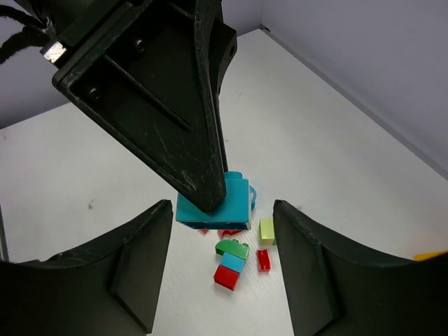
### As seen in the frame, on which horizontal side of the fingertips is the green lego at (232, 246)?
right

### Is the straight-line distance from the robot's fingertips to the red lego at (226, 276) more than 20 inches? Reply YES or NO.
NO

